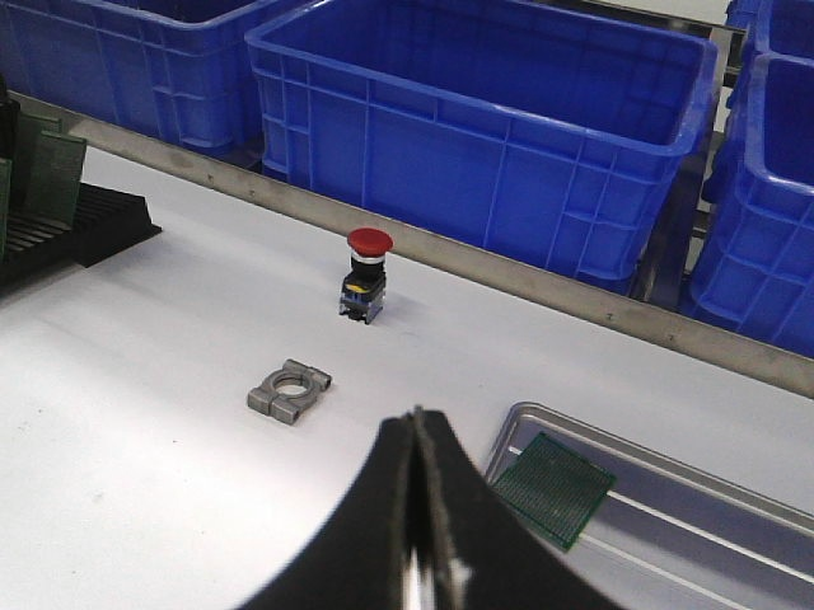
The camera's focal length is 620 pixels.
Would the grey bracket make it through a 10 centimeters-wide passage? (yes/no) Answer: yes
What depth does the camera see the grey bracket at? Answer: Looking through the camera, the grey bracket is about 46.0 centimeters away.
